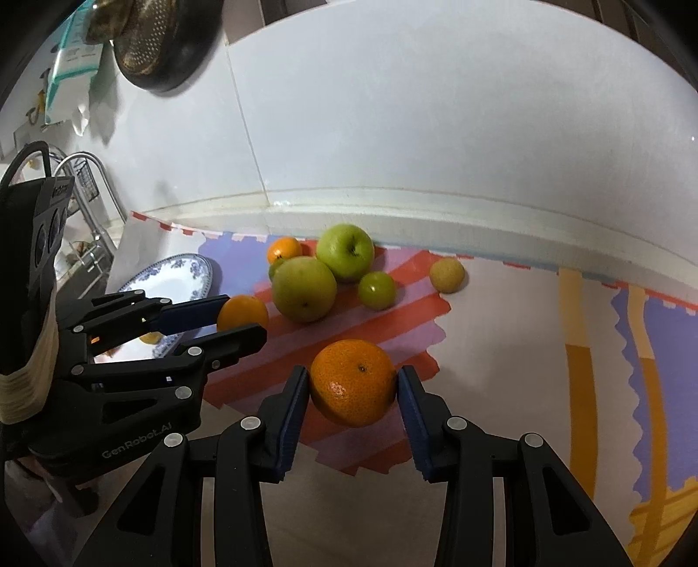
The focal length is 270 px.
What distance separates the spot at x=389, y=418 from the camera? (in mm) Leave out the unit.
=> 146
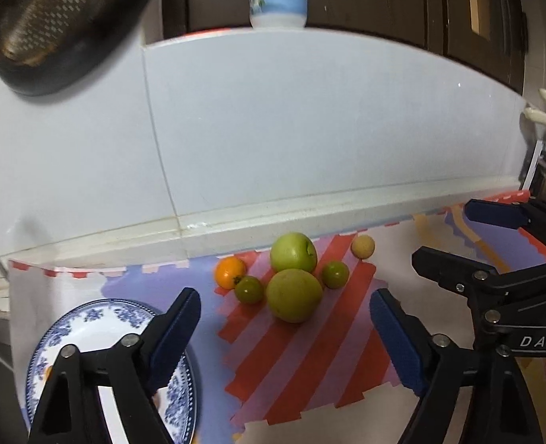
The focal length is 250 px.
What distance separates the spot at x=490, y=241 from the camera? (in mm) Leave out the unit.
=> 273
